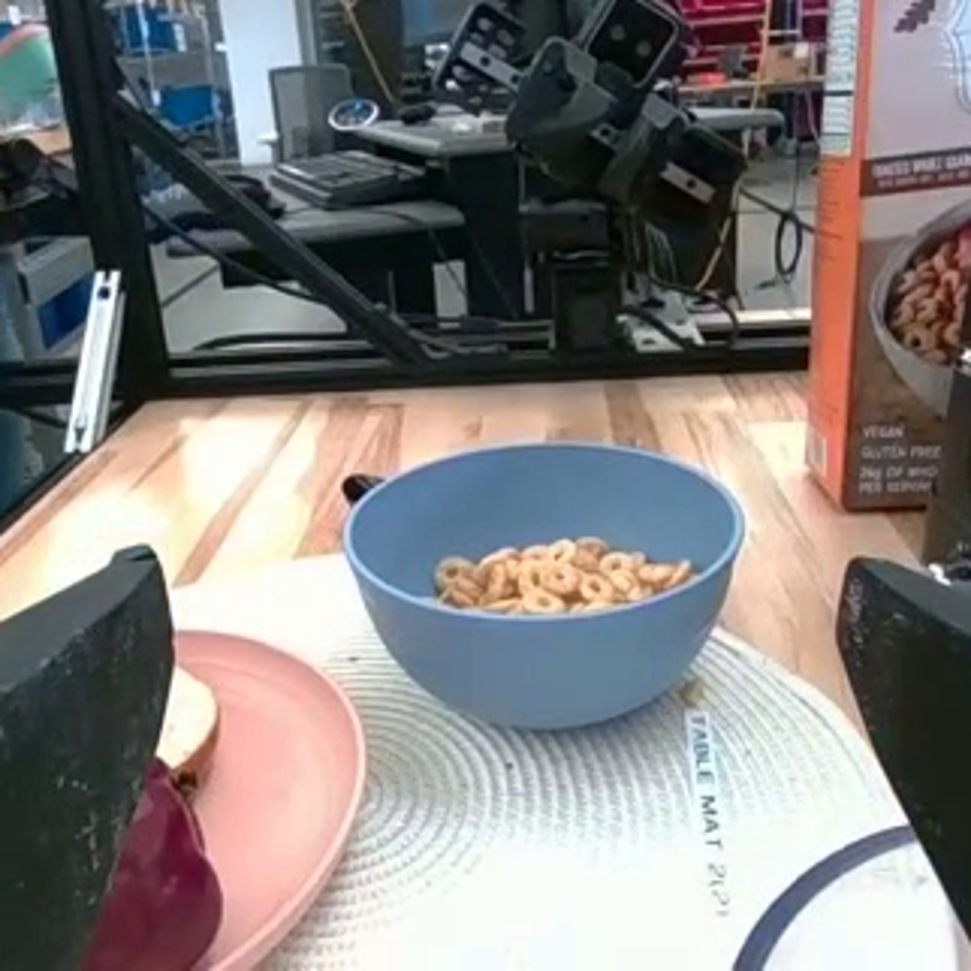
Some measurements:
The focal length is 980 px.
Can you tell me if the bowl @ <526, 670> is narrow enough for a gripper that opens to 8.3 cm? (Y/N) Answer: N
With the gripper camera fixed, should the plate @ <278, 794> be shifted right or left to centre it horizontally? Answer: right
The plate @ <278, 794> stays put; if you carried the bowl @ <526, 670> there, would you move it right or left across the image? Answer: left
